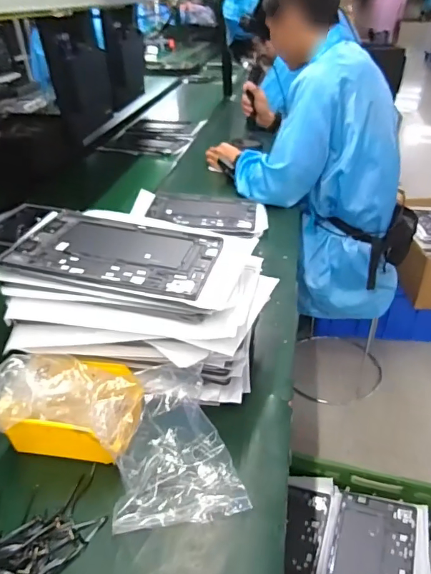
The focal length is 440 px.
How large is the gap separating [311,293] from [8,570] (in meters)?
1.00

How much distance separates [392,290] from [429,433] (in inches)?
19.62

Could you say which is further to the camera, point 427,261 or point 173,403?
point 427,261

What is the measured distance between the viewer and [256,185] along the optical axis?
3.715 feet

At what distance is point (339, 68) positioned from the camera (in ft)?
3.43

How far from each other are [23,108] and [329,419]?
1755mm

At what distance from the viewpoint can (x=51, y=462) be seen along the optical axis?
506mm

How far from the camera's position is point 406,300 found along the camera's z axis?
1556 mm

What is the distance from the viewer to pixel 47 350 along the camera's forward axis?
52.2cm

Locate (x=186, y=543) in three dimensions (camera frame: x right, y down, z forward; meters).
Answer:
(-0.029, 0.257, 0.421)

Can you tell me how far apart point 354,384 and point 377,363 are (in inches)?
5.01

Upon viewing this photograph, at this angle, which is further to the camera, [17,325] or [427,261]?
[427,261]

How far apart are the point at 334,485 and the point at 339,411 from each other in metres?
0.41

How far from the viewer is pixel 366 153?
1078mm

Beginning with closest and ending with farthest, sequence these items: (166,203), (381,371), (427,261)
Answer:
(166,203)
(427,261)
(381,371)

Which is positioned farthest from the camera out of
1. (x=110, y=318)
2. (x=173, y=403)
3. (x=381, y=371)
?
(x=381, y=371)

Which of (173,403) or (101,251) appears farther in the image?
(101,251)

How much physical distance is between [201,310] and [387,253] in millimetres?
880

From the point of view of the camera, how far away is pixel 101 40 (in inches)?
63.27

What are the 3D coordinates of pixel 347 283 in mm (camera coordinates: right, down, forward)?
(380, -9, 1256)

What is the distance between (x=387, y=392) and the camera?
152.2 cm

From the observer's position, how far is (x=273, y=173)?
110.1 cm

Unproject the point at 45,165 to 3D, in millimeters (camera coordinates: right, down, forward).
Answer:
(-489, -344, 1360)
